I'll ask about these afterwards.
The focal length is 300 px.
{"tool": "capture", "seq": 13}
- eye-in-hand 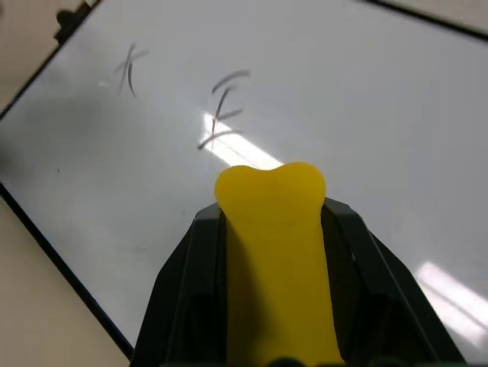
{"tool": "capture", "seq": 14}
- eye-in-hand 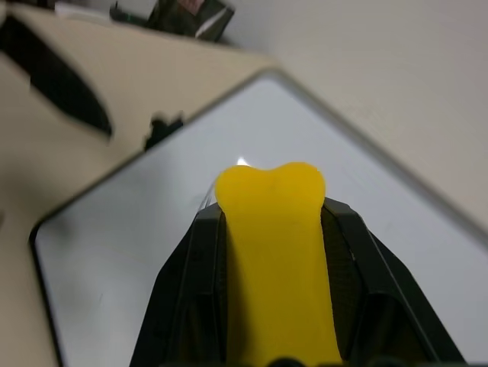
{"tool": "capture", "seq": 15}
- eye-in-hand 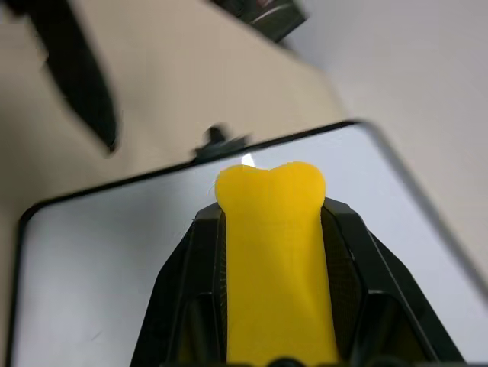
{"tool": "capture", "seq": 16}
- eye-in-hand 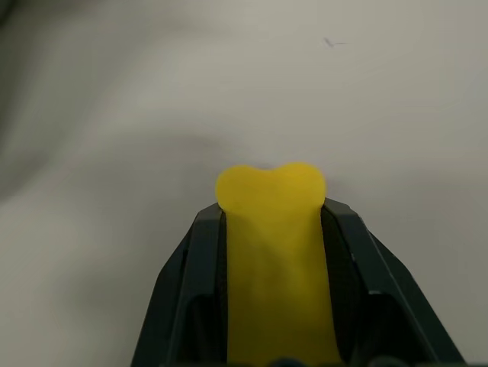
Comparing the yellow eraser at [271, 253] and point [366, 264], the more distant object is the yellow eraser at [271, 253].
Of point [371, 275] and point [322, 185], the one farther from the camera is point [322, 185].
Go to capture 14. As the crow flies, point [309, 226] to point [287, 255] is 11 mm.
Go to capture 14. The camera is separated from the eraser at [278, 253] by 86 mm.
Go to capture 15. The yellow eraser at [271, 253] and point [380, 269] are 29 mm apart.
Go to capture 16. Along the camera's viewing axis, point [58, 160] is 126 mm out.
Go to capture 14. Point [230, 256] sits 86 mm from the camera.
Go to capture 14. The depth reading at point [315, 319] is 79 mm.
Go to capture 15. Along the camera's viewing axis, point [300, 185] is 93 mm out.
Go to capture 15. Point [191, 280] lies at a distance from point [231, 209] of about 31 mm.
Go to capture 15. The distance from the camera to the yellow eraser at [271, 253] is 84 mm.
